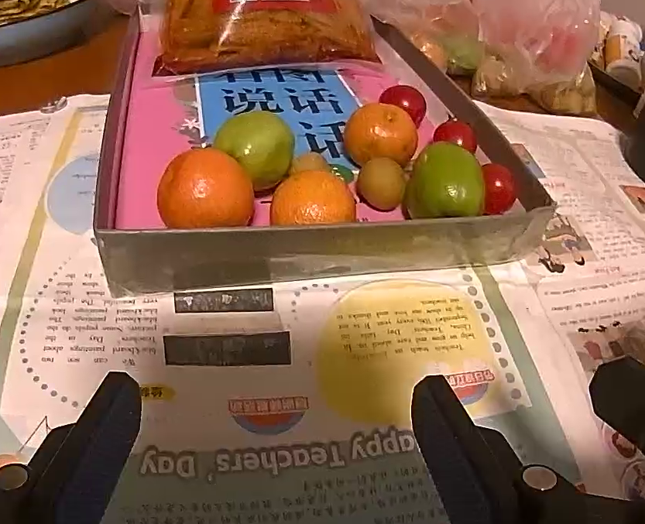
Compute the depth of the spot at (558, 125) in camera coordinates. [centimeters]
40.2cm
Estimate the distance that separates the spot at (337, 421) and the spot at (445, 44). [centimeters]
34.3cm
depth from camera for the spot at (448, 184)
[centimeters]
21.8cm
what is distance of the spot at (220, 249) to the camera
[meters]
0.190m
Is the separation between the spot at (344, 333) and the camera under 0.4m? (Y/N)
Y
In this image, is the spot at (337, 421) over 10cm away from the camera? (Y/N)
Y
